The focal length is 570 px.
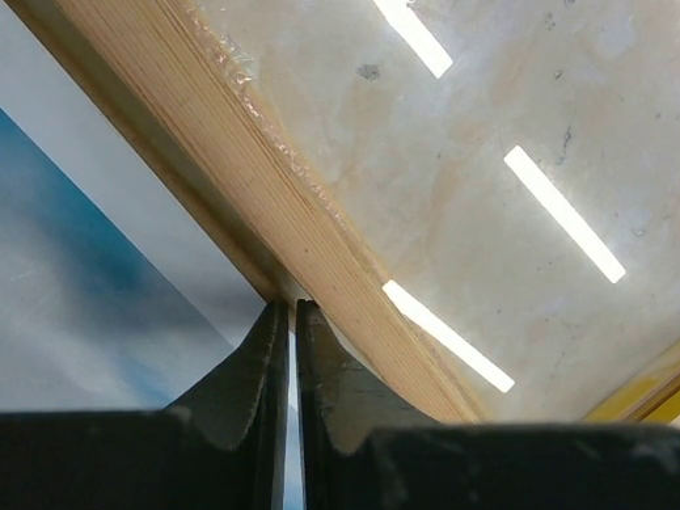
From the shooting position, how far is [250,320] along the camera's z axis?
0.149 m

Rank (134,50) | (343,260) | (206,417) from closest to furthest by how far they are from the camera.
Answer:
(206,417), (134,50), (343,260)

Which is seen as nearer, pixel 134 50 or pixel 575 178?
pixel 134 50

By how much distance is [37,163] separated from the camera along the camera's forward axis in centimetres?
11.4

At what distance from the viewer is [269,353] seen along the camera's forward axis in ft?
0.341

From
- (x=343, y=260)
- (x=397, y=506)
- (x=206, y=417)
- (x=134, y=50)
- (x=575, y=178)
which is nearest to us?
(x=397, y=506)

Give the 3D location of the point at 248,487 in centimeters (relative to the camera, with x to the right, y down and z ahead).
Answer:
(-0.8, 1.9, 4.7)

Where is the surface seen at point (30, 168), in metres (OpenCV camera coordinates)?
(-0.065, -0.018, 0.114)

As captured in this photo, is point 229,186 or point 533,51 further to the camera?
point 533,51

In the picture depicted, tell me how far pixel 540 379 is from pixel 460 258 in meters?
0.071

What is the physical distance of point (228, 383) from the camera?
0.089 metres

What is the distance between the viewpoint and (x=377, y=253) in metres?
0.163

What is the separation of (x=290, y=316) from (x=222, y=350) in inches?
1.09

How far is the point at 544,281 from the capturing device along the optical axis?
0.638 feet

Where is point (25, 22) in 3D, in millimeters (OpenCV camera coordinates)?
(-59, -44, 101)

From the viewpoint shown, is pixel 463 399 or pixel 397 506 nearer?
pixel 397 506

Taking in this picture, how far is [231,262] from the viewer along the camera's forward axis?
138mm

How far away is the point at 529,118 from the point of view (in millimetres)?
164

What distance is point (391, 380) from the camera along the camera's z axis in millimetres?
171

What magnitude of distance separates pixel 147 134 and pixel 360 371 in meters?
0.068

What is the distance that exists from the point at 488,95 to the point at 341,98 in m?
0.043

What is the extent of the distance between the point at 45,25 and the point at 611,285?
0.193 metres

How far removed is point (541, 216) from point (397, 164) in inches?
2.23
